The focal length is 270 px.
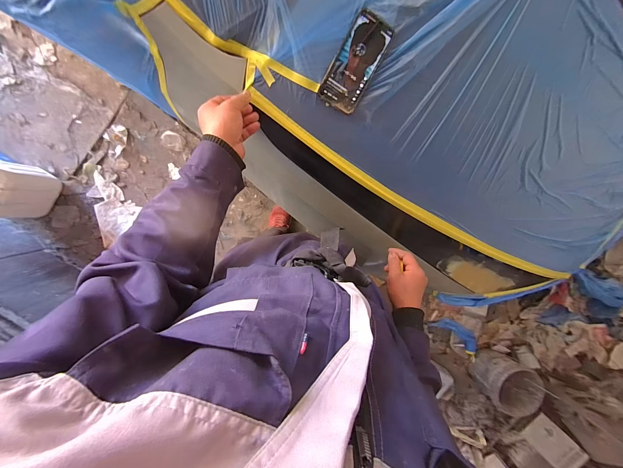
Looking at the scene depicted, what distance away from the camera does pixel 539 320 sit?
1549 millimetres

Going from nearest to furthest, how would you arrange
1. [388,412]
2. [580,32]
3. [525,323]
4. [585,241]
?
[388,412] → [580,32] → [585,241] → [525,323]

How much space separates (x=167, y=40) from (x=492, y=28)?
0.61 meters

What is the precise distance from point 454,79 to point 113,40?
0.64 meters

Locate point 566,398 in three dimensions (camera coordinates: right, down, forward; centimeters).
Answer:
(134.0, 86.5, 144.1)

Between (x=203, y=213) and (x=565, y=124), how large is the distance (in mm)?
786

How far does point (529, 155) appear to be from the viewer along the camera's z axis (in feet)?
2.05

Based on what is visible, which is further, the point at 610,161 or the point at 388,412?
the point at 610,161

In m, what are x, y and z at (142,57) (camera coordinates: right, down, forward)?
(-0.332, -0.346, 0.538)

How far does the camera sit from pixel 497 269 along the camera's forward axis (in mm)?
751

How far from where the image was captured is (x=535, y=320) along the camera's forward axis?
5.099 feet

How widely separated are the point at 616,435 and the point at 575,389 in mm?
268

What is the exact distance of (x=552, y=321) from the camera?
1.54m

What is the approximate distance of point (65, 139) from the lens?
136.9 centimetres

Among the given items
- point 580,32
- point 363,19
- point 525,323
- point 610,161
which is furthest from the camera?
point 525,323

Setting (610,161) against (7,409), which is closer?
(7,409)

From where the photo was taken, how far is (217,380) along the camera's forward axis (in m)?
0.17

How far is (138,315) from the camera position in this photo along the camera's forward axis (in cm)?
25.2

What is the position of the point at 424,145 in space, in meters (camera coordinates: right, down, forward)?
(0.236, -0.185, 0.573)

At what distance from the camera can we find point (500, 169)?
24.43 inches

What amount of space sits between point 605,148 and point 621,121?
0.07 metres

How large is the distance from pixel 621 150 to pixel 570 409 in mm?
1447

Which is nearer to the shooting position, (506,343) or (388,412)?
(388,412)
